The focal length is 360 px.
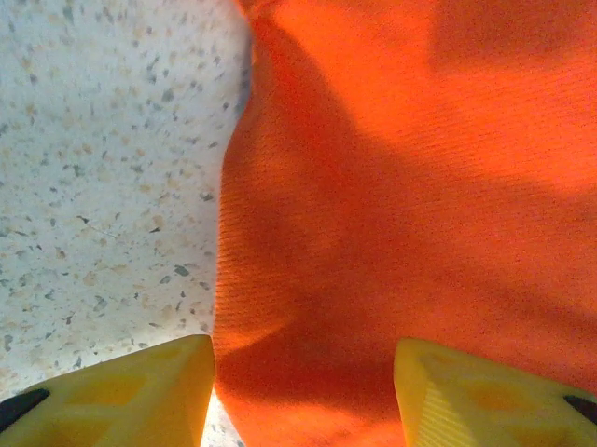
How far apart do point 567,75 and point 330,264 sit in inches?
3.76

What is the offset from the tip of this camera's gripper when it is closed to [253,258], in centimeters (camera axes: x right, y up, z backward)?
(-1.5, 2.3, -1.8)

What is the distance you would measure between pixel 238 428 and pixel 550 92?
14.6 cm

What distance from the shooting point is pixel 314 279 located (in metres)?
0.11

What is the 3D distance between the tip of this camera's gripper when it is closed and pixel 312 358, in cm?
2.4

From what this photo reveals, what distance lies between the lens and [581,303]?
11.9cm

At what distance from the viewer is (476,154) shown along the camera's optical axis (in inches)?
4.65

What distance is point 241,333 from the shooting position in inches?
4.37

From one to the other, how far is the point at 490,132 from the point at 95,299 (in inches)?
5.44

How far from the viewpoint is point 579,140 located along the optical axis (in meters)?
0.12

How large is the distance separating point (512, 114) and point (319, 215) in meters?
0.07

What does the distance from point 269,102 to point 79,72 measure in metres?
0.06

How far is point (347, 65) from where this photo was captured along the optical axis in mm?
117

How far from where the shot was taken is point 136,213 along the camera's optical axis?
0.12 meters

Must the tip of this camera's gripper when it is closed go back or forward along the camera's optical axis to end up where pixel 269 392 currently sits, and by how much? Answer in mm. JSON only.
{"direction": "forward", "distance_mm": 18}

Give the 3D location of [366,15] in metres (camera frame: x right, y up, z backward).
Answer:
(0.022, 0.066, -0.115)

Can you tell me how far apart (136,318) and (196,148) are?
6.0cm

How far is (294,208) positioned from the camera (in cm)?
11.2

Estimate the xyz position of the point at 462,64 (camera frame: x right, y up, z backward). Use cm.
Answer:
(5.2, 5.1, -11.5)

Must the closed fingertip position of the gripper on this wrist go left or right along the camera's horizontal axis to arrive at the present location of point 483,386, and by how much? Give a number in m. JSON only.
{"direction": "right", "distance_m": 0.035}

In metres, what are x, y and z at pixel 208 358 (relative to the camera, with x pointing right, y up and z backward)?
(-0.022, -0.034, -0.090)

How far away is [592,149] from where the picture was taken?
0.12 m
